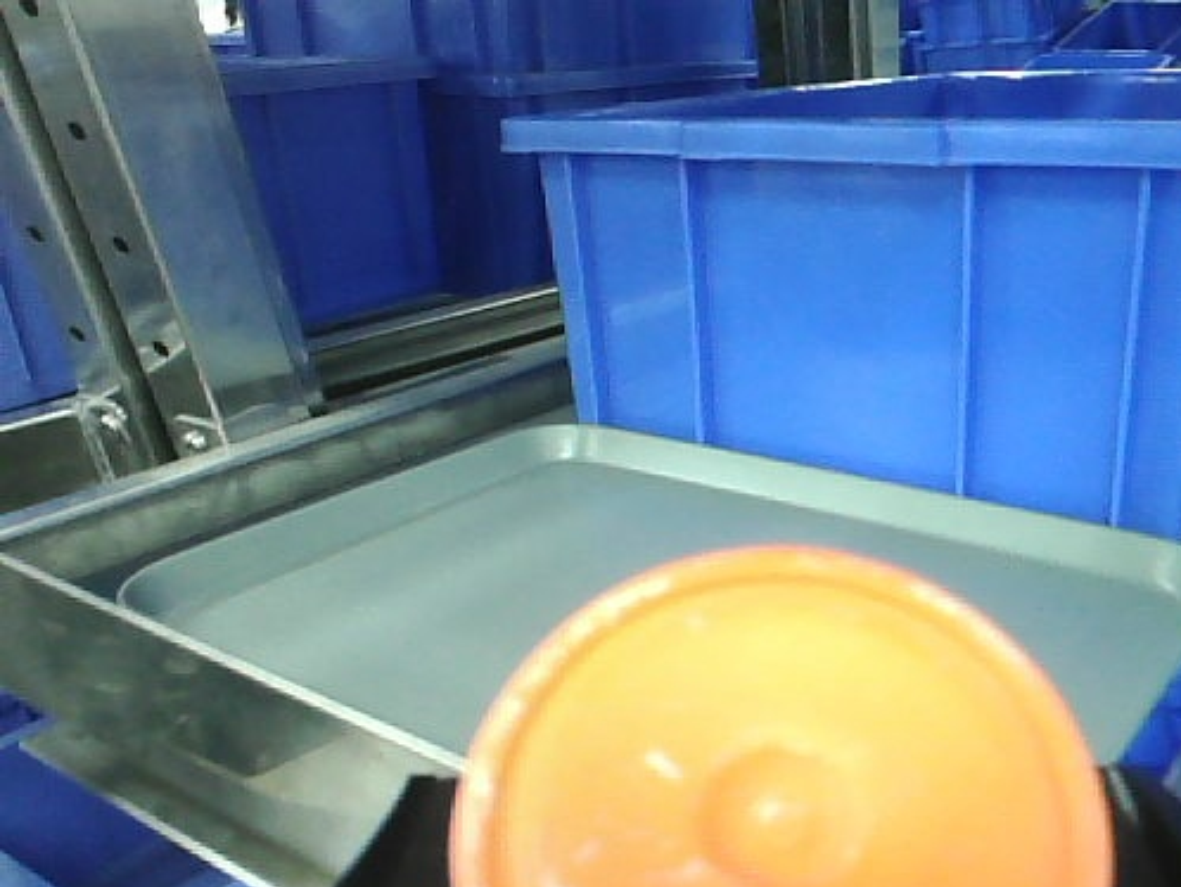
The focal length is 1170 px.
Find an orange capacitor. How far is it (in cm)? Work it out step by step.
Position in the image: (783, 831)
Edges: (449, 841), (1113, 841)
Span in the image = 1113 − 449 = 664 px
Real span ≈ 5.1 cm
Depth = focal length × real span / span in the image = 1170 × 5.1 / 664 = 9.0 cm
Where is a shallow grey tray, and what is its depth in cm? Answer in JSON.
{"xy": [430, 596], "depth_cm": 45.9}
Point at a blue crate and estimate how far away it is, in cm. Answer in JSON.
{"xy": [949, 288], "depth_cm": 47.0}
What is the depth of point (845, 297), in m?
0.498
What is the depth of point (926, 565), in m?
0.475
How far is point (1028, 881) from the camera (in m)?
0.086
